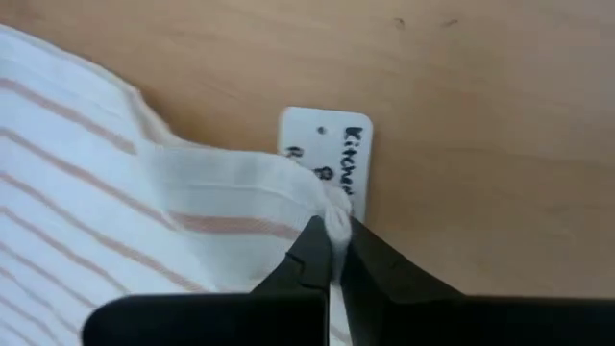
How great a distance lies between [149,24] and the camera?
12.5cm

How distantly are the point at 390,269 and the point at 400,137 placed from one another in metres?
0.050

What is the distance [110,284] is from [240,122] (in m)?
0.142

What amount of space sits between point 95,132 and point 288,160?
0.335 ft

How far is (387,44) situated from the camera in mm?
95

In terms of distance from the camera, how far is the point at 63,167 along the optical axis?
167mm

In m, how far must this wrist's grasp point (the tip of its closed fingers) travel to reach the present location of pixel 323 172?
0.020

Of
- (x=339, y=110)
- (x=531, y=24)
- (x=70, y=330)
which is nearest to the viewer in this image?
(x=531, y=24)

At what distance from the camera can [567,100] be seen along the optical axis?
0.274ft

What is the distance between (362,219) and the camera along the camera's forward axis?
11.5 cm

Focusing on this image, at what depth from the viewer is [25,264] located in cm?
22.1

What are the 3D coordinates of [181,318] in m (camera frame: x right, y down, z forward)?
(-0.014, 0.016, 0.035)

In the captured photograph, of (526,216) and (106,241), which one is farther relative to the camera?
(106,241)

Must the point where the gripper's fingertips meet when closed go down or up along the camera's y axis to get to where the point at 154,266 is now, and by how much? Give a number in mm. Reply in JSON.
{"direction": "down", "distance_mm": 30}

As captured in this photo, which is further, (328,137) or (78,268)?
(78,268)

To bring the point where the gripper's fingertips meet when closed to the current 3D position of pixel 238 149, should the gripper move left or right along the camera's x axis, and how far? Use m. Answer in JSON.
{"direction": "left", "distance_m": 0.038}

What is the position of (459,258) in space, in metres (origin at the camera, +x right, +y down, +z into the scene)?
(0.053, 0.029, 0.107)

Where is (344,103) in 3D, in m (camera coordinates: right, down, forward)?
(0.013, -0.024, 0.106)

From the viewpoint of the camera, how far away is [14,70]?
158mm

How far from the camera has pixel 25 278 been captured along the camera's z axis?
22.8 cm

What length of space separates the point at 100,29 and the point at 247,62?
0.075 metres

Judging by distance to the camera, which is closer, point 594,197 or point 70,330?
point 594,197

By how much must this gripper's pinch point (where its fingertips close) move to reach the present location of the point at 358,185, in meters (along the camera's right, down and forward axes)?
(0.008, -0.015, 0.002)

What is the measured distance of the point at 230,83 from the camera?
119 millimetres

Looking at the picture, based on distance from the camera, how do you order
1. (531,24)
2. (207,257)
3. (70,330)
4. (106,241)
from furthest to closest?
(70,330), (106,241), (207,257), (531,24)

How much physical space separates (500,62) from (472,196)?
0.041 metres
